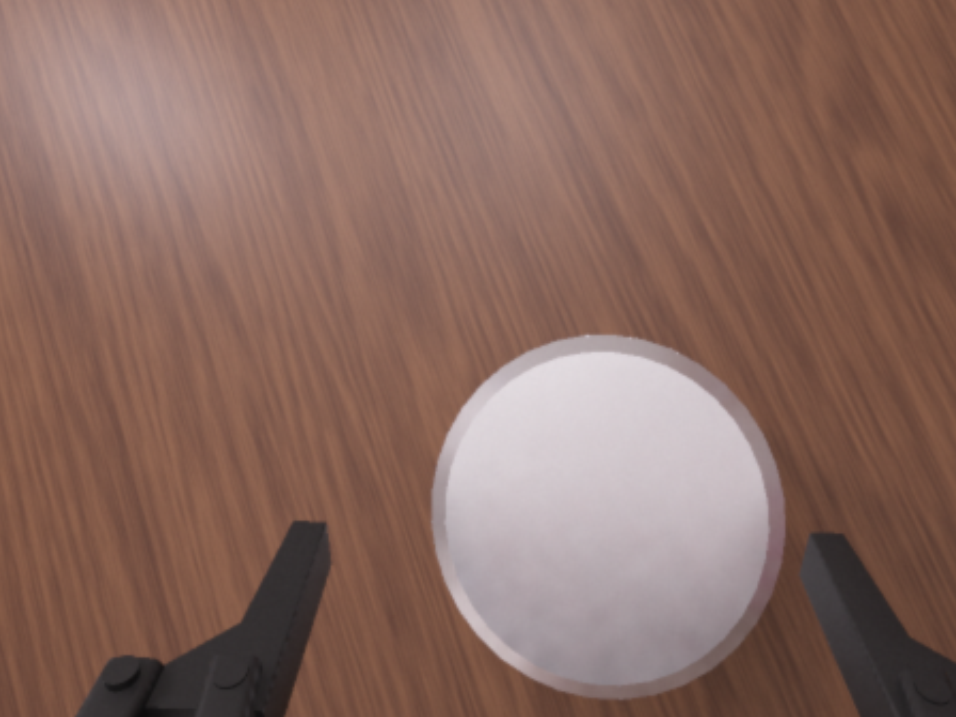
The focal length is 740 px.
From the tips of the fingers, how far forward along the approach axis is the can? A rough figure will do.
16 mm
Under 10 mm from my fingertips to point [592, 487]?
no
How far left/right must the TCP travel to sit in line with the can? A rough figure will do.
10 mm right
